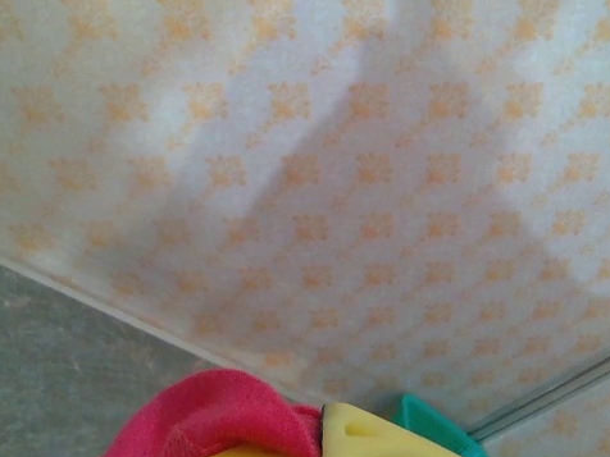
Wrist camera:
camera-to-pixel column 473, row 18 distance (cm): 54.0
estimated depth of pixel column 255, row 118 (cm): 59.7
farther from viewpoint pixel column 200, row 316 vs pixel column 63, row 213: pixel column 200, row 316
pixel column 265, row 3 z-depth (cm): 52.0
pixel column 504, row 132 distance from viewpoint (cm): 62.7
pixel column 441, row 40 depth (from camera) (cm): 55.3
